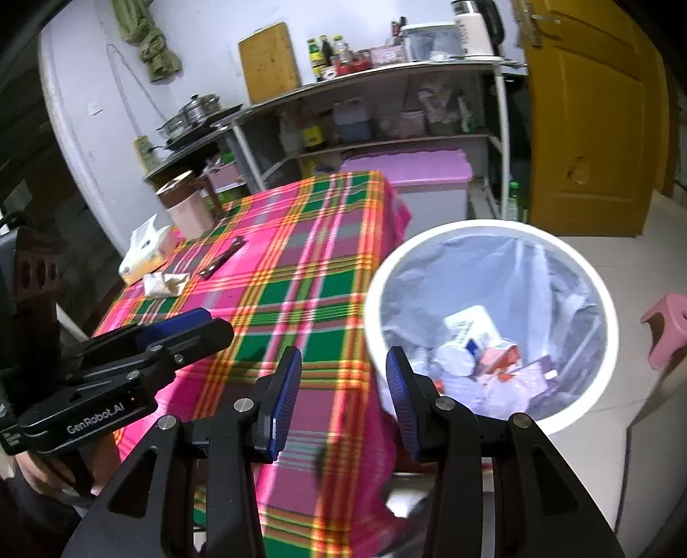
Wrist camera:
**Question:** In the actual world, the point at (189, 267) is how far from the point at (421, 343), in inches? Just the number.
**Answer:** 15.6

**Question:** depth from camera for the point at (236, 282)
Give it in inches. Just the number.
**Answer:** 13.2

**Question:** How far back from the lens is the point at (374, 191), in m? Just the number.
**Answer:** 0.409

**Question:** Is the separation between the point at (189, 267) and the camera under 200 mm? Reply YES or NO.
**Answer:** NO

